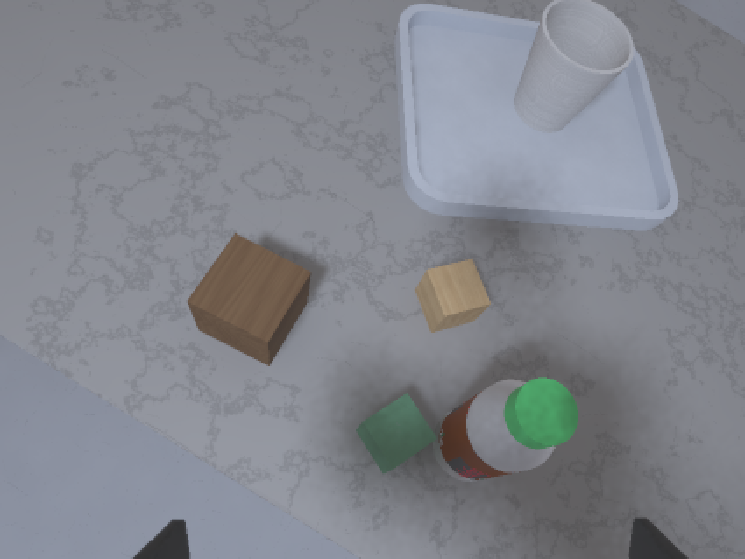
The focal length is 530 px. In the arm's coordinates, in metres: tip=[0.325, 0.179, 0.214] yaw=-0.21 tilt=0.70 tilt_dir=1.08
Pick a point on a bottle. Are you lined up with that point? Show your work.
Bottle: at (505, 430)
Spot straight below the gripper: (327, 528)
Offset right in the image ≈ 0.072 m
Offset up in the image ≈ 0.042 m
Image right, in the arm's axes = (cos(yaw), sin(yaw)) = (cos(-0.21), sin(-0.21)) = (0.978, -0.208)
Image up, in the arm's axes = (-sin(yaw), cos(yaw)) = (0.208, 0.978)
Move = offset right × image right + offset up × image up = 0.072 × (0.978, -0.208) + 0.042 × (0.208, 0.978) = (0.079, 0.026) m
Goal = tip + move = (0.325, 0.179) + (0.079, 0.026) = (0.404, 0.205) m
Distance to move = √(0.079² + 0.026²) = 0.083 m
Lined up (within 0.02 m)? 0.083 ≥ 0.02, so no
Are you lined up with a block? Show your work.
Block: at (395, 433)
Spot straight below the gripper: (327, 528)
Offset right in the image ≈ 0.033 m
Offset up in the image ≈ 0.049 m
Image right, in the arm's axes = (cos(yaw), sin(yaw)) = (cos(-0.21), sin(-0.21)) = (0.978, -0.208)
Image up, in the arm's axes = (-sin(yaw), cos(yaw)) = (0.208, 0.978)
Move = offset right × image right + offset up × image up = 0.033 × (0.978, -0.208) + 0.049 × (0.208, 0.978) = (0.042, 0.041) m
Goal = tip + move = (0.325, 0.179) + (0.042, 0.041) = (0.367, 0.220) m
Distance to move = √(0.042² + 0.041²) = 0.059 m
Lined up (within 0.02 m)? 0.059 ≥ 0.02, so no
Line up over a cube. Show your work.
Cube: at (451, 295)
Spot straight below the gripper: (327, 528)
Offset right in the image ≈ 0.067 m
Offset up in the image ≈ 0.135 m
Image right, in the arm's axes = (cos(yaw), sin(yaw)) = (cos(-0.21), sin(-0.21)) = (0.978, -0.208)
Image up, in the arm's axes = (-sin(yaw), cos(yaw)) = (0.208, 0.978)
Move = offset right × image right + offset up × image up = 0.067 × (0.978, -0.208) + 0.135 × (0.208, 0.978) = (0.094, 0.118) m
Goal = tip + move = (0.325, 0.179) + (0.094, 0.118) = (0.419, 0.297) m
Distance to move = √(0.094² + 0.118²) = 0.151 m
Lined up before the move (within 0.02 m)? 0.151 ≥ 0.02, so no
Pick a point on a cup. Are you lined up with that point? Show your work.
Cup: at (560, 77)
Spot straight below the gripper: (327, 528)
Offset right in the image ≈ 0.146 m
Offset up in the image ≈ 0.299 m
Image right, in the arm's axes = (cos(yaw), sin(yaw)) = (cos(-0.21), sin(-0.21)) = (0.978, -0.208)
Image up, in the arm's axes = (-sin(yaw), cos(yaw)) = (0.208, 0.978)
Move = offset right × image right + offset up × image up = 0.146 × (0.978, -0.208) + 0.299 × (0.208, 0.978) = (0.205, 0.262) m
Goal = tip + move = (0.325, 0.179) + (0.205, 0.262) = (0.530, 0.441) m
Distance to move = √(0.205² + 0.262²) = 0.333 m
Lined up (within 0.02 m)? 0.333 ≥ 0.02, so no
